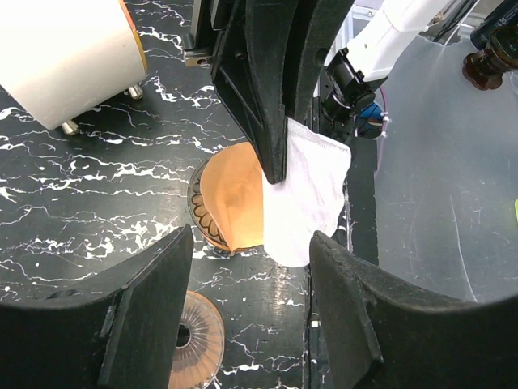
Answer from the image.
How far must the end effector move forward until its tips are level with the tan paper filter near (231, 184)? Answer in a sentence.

Along where the gripper points, the separation between its tips and the tan paper filter near (231, 184) is 6.3 in.

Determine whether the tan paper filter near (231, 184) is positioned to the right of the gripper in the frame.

no

